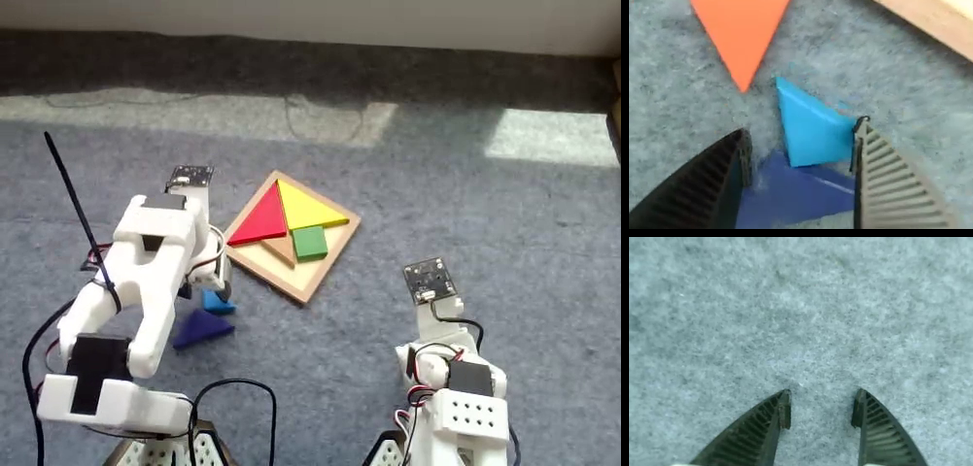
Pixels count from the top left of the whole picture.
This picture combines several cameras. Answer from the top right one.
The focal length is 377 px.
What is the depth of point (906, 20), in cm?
11.3
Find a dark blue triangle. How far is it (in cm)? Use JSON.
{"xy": [793, 192], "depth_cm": 13.8}
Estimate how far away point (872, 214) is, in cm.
8.6
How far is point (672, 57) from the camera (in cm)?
12.1
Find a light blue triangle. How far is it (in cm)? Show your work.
Pixel: (812, 128)
Endpoints: (782, 123), (842, 114)
Size in the image = sqrt((842 - 782)^2 + (123 - 114)^2) = 61 px
Actual size: about 2.0 cm
Distance = focal length * actual size / size in the image = 377 * 2.0 / 61 = 12.4 cm
